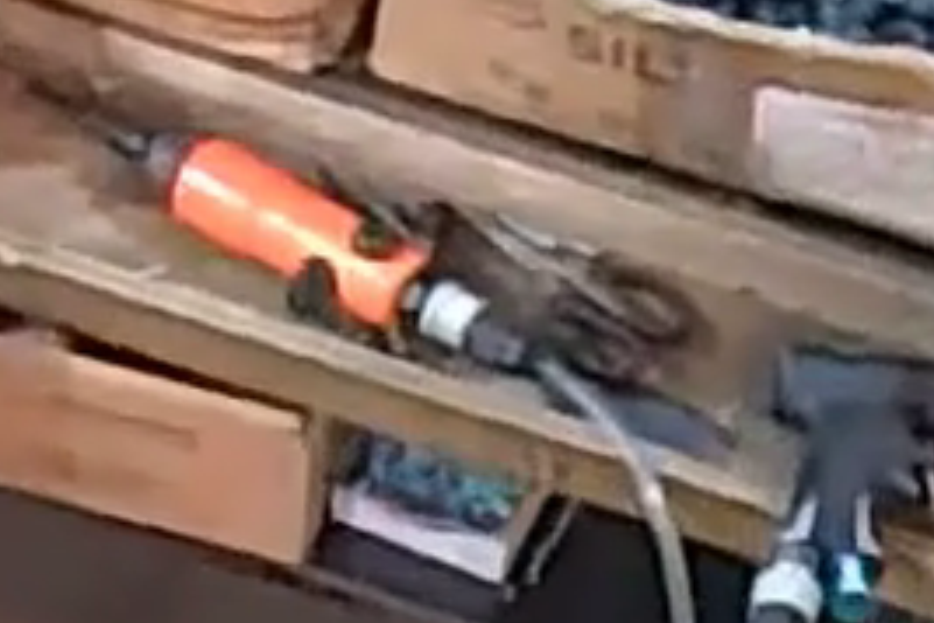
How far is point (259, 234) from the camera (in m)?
1.04
